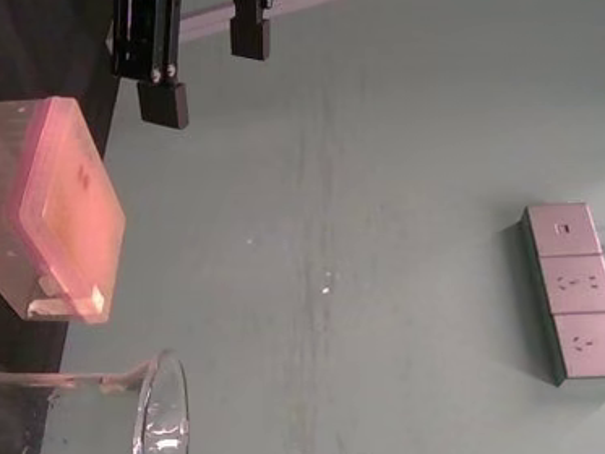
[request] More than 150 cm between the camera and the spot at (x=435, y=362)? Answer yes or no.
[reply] no
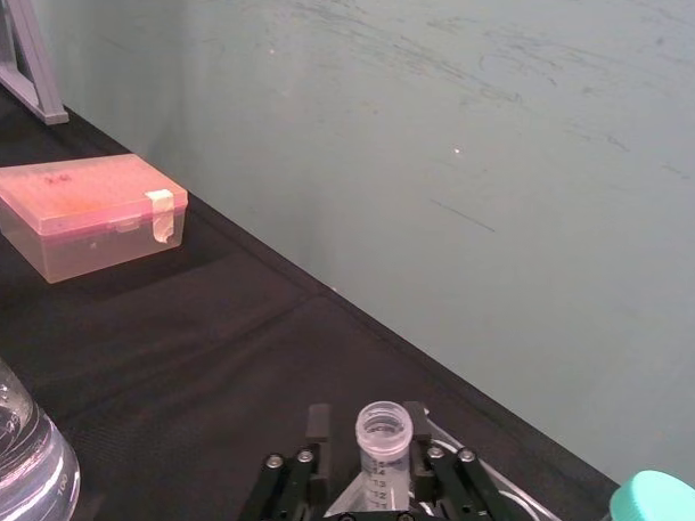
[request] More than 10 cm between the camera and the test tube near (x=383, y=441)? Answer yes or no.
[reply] yes
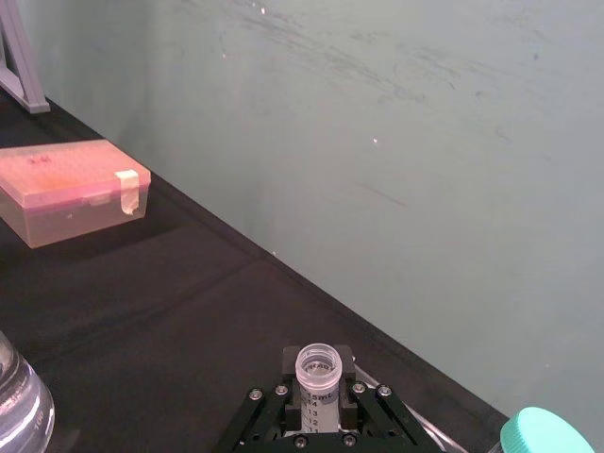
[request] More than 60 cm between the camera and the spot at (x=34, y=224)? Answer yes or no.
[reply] no
